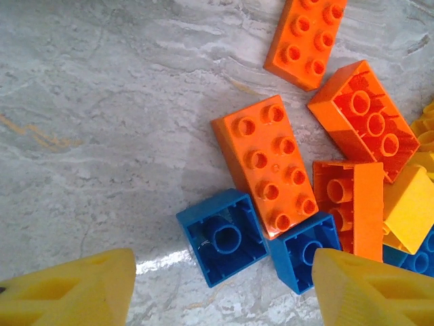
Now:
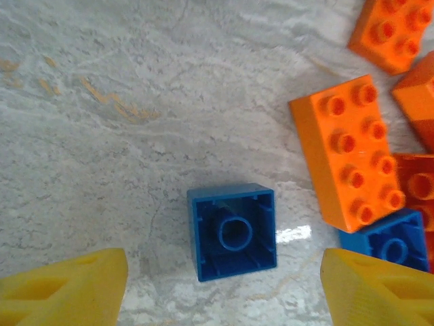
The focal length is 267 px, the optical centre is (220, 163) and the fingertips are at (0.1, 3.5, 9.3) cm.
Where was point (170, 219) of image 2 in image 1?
[100, 241]
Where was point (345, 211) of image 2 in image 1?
[264, 221]
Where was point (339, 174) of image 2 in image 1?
[255, 188]
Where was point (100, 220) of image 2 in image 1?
[26, 249]
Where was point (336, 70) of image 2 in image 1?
[254, 89]
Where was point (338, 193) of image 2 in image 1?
[256, 205]
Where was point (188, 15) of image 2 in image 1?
[104, 45]
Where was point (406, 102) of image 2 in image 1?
[320, 115]
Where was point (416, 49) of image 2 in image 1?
[323, 68]
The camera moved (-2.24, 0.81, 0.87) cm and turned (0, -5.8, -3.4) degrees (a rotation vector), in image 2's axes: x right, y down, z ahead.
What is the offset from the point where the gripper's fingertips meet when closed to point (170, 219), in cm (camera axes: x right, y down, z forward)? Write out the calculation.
In image 1: (100, 241)
Lens distortion: small
With the camera's turn undone = (100, 241) rotated by (0, 5.8, 3.4) degrees = (127, 232)
Parallax in x = 127 - 170 = -43 px
Pixels from centre = 127 - 220 = -93 px
Depth = (focal length * move right - pixels from centre * move ahead) / parallax = (267 * (-2.24) - (-93) * 0.87) / (-43) = (-598.08 - (-80.91)) / (-43) = -517.17 / (-43) = 12.0 cm
Right of the camera = (x - centre x) * depth / focal length = (170 - 220) * 12.0 / 267 = -2.2 cm
Down from the camera = (y - centre y) * depth / focal length = (219 - 163) * 12.0 / 267 = 2.5 cm
Offset = (right, down, depth) - fingertips = (-2.2, 2.5, 12.0) - (0.1, 3.5, 9.3) = (-2.3, -1.0, 2.7) cm
Would the fingertips close on that exact spot? no
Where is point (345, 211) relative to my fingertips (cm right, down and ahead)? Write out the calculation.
In image 1: (264, 221)
Lens distortion: small
With the camera's turn undone = (264, 221) rotated by (0, 5.8, 3.4) degrees = (289, 226)
Parallax in x = 289 - 345 = -56 px
Pixels from centre = 289 - 220 = 69 px
Depth = (focal length * move right - pixels from centre * move ahead) / parallax = (267 * (-2.24) - 69 * 0.87) / (-56) = (-598.08 - 60.03) / (-56) = -658.11 / (-56) = 11.8 cm
Right of the camera = (x - centre x) * depth / focal length = (345 - 220) * 11.8 / 267 = 5.5 cm
Down from the camera = (y - centre y) * depth / focal length = (211 - 163) * 11.8 / 267 = 2.1 cm
Offset = (right, down, depth) - fingertips = (5.5, 2.1, 11.8) - (0.1, 3.5, 9.3) = (5.4, -1.4, 2.5) cm
Would the fingertips close on that exact spot? no
